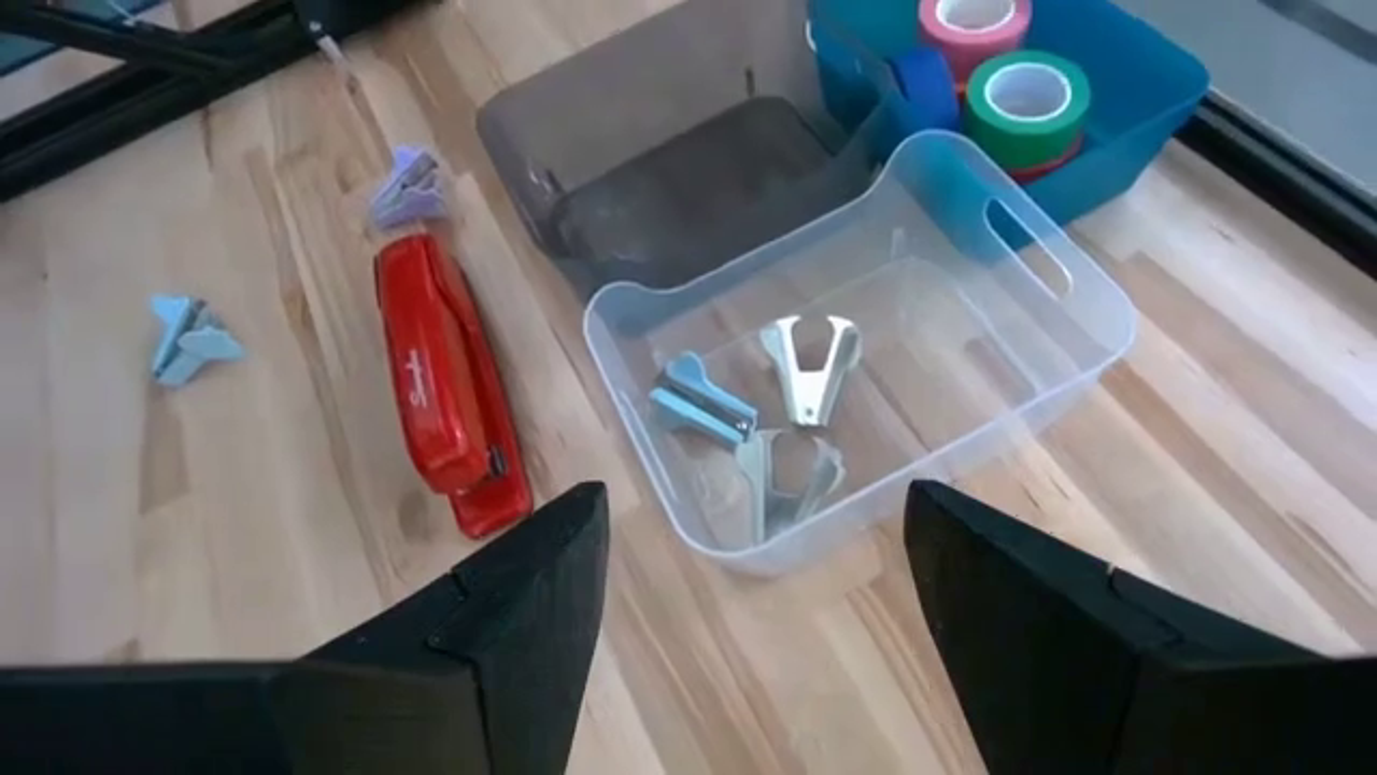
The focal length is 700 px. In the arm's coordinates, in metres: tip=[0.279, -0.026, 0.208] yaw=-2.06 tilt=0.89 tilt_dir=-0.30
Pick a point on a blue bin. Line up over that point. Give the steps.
Blue bin: pixel (1150, 82)
Spot straight below the gripper: (838, 674)
Error right in the picture ≈ 0.184 m
Error up in the picture ≈ 0.270 m
Picture right, in the arm's axes = (cos(yaw), sin(yaw)) = (cos(-2.06), sin(-2.06)) = (-0.470, -0.883)
Picture up, in the arm's axes = (-sin(yaw), cos(yaw)) = (0.883, -0.470)
Move = error right × picture right + error up × picture up = 0.184 × (-0.470, -0.883) + 0.270 × (0.883, -0.470) = (0.152, -0.289) m
Target = tip + move = (0.279, -0.026) + (0.152, -0.289) = (0.431, -0.315) m
Length of the move = √(0.152² + (-0.289)²) = 0.327 m
Lined up before the move (within 0.02 m)? 0.327 ≥ 0.02, so no
